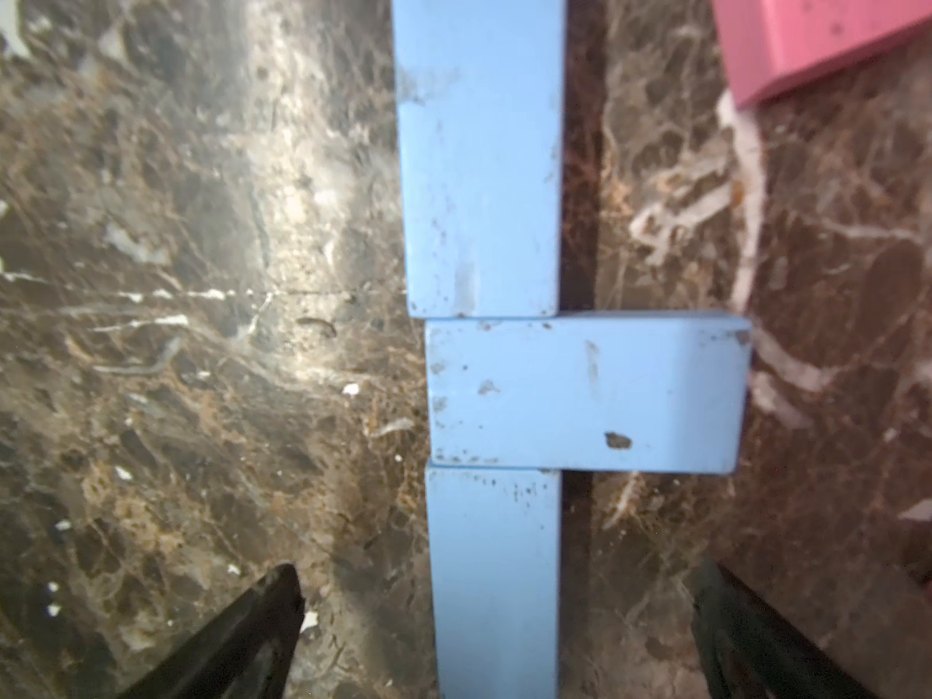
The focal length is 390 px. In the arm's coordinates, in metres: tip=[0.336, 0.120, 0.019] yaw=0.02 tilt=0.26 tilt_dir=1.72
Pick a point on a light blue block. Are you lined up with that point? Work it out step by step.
Light blue block: at (477, 54)
Where the gripper would land: (496, 583)
Gap right in the image ~ -0.003 m
Gap up in the image ~ 0.101 m
Image right, in the arm's axes = (cos(yaw), sin(yaw)) = (cos(0.02), sin(0.02)) = (1.000, 0.020)
Image up, in the arm's axes = (-sin(yaw), cos(yaw)) = (-0.020, 1.000)
Move = gap right * image right + gap up * image up = -0.003 * (1.000, 0.020) + 0.101 * (-0.020, 1.000) = (-0.005, 0.101) m
New position = tip + move = (0.336, 0.120) + (-0.005, 0.101) = (0.331, 0.221) m
Length of the move = sqrt((-0.005)**2 + 0.101**2) = 0.101 m
Lined up (within 0.02 m)? 0.101 >= 0.02, so no
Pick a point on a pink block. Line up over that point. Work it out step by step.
Pink block: at (788, 42)
Where the gripper would land: (496, 583)
Gap right in the image ~ 0.045 m
Gap up in the image ~ 0.100 m
Image right, in the arm's axes = (cos(yaw), sin(yaw)) = (cos(0.02), sin(0.02)) = (1.000, 0.020)
Image up, in the arm's axes = (-sin(yaw), cos(yaw)) = (-0.020, 1.000)
Move = gap right * image right + gap up * image up = 0.045 * (1.000, 0.020) + 0.100 * (-0.020, 1.000) = (0.043, 0.101) m
New position = tip + move = (0.336, 0.120) + (0.043, 0.101) = (0.379, 0.221) m
Length of the move = sqrt(0.043**2 + 0.101**2) = 0.110 m
Lined up before the move (within 0.02 m)? 0.110 >= 0.02, so no
